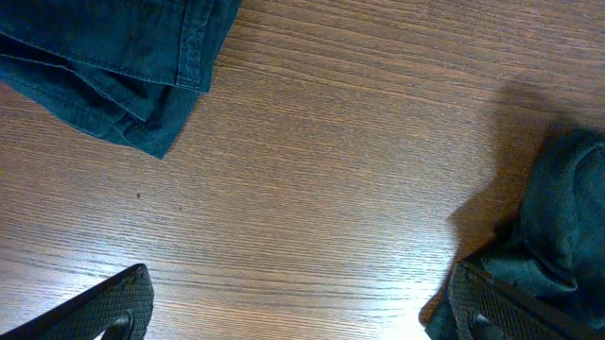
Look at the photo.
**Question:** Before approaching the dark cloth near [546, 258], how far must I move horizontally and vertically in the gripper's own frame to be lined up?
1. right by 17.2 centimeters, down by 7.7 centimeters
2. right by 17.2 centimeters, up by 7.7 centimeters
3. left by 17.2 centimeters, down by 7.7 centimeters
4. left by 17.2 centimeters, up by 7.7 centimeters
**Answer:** 1

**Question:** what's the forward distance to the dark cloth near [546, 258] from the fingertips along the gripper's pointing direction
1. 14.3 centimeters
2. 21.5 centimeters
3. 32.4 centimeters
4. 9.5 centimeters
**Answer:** 4

